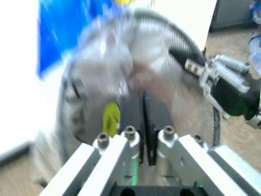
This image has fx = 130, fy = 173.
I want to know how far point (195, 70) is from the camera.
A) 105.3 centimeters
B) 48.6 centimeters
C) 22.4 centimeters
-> C
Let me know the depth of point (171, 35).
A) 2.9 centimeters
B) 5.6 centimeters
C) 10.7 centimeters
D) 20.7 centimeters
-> D
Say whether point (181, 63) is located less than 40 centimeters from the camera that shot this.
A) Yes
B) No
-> A
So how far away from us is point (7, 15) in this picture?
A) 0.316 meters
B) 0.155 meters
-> A
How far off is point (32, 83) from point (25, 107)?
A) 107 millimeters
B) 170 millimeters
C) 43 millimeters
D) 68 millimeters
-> D
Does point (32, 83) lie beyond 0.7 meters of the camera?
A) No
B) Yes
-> A
